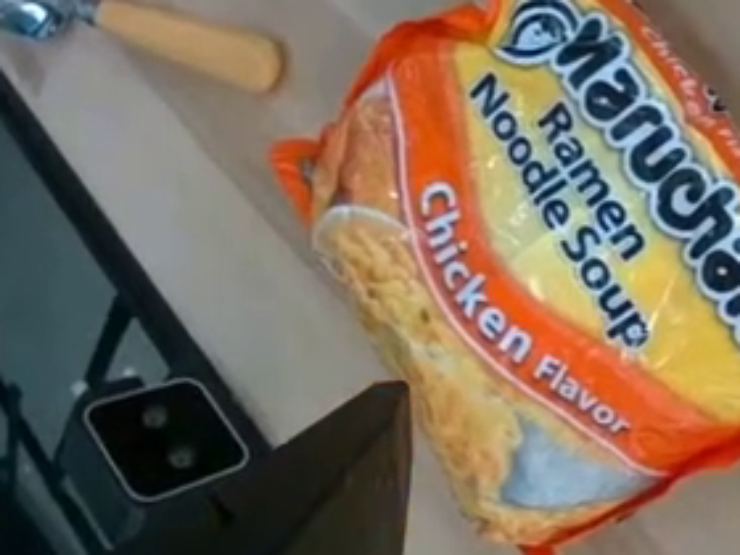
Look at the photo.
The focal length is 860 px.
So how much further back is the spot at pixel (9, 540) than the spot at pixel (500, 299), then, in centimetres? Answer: 205.0 cm
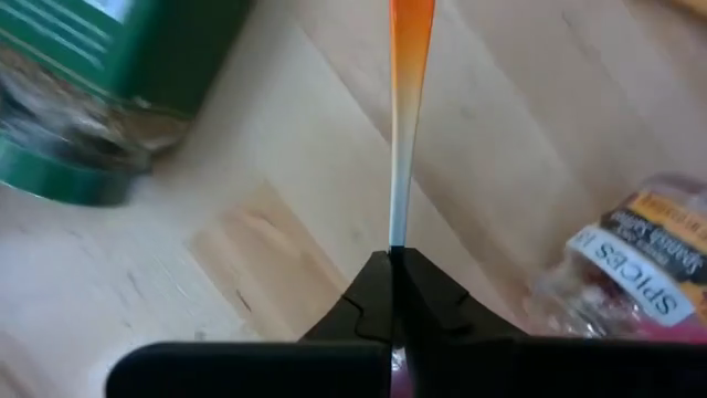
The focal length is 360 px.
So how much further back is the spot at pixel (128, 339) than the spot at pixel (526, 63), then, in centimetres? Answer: 2.4 cm
